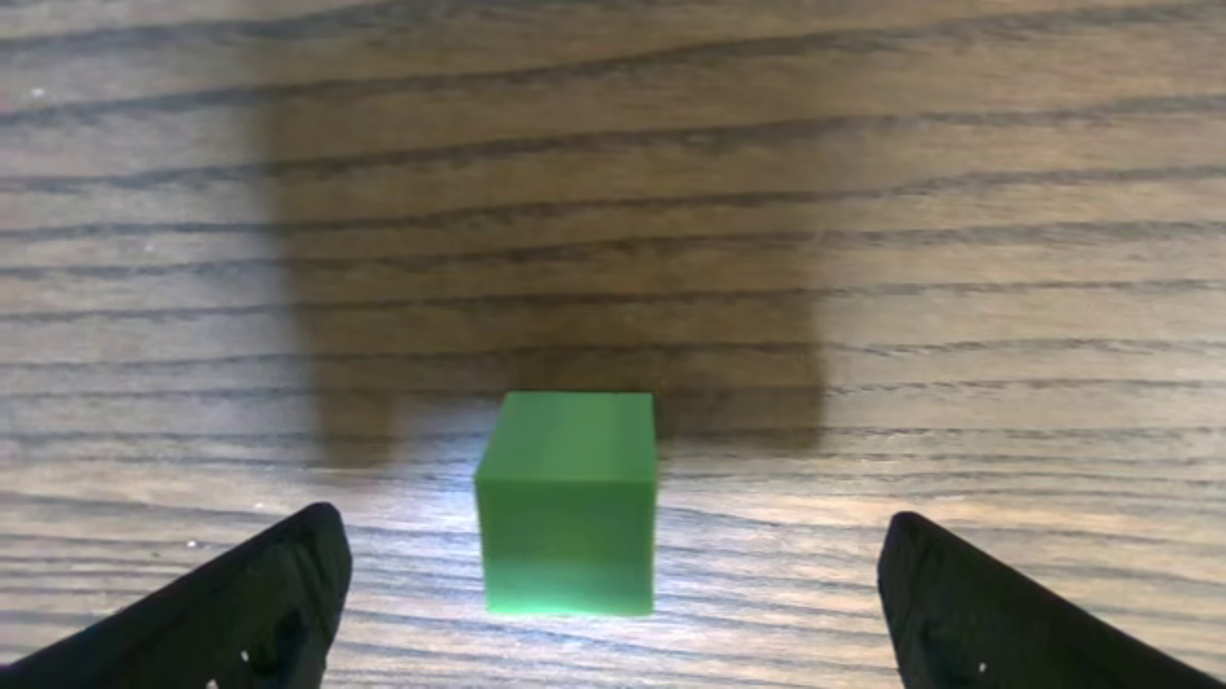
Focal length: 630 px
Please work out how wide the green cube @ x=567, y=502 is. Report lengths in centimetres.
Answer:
roughly 2.6 centimetres
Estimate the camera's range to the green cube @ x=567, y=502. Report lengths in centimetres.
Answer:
roughly 9.1 centimetres
